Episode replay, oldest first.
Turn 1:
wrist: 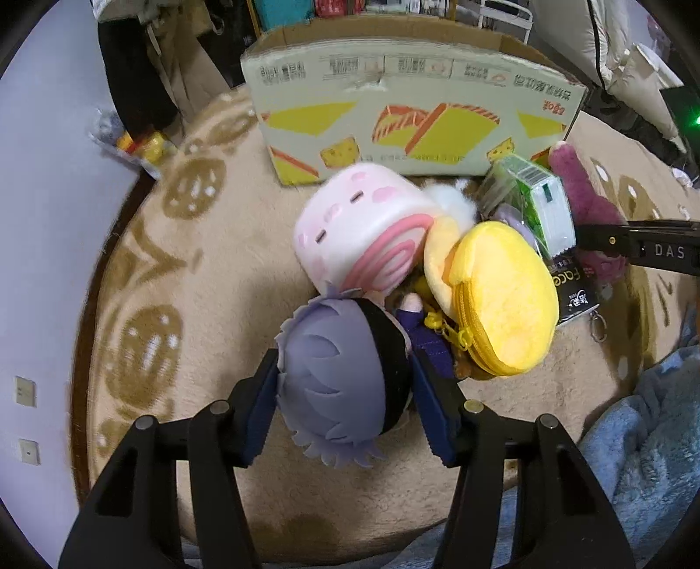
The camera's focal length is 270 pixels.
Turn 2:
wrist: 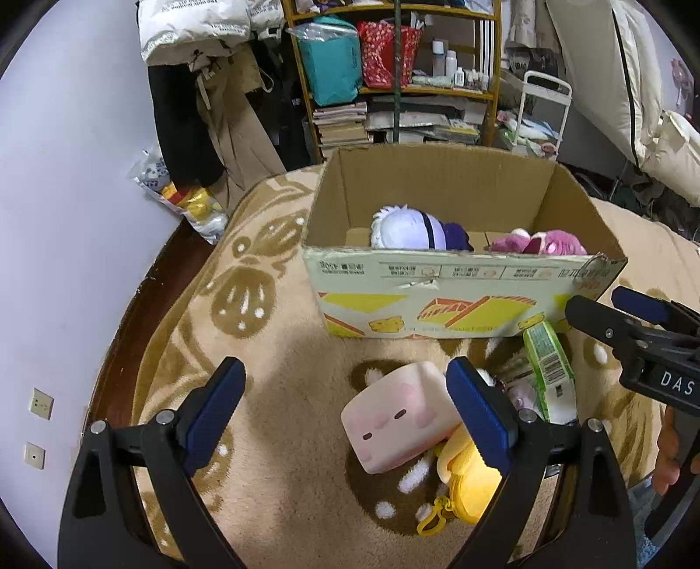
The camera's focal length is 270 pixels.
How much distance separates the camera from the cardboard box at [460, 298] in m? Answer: Around 0.170 m
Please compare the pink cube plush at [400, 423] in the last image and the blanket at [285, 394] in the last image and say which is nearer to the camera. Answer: The pink cube plush
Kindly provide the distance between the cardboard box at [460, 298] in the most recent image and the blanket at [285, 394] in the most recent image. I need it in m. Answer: Around 0.166 m
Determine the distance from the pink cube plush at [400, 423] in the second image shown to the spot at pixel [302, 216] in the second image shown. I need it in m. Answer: Around 0.299 m
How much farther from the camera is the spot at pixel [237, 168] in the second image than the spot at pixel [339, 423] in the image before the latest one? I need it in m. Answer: 0.794 m
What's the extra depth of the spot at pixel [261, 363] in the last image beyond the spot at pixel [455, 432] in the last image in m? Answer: Around 0.111 m
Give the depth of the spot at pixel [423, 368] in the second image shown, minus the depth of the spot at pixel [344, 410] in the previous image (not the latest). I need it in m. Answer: 0.070 m
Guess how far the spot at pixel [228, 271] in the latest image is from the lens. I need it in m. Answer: Around 0.325 m
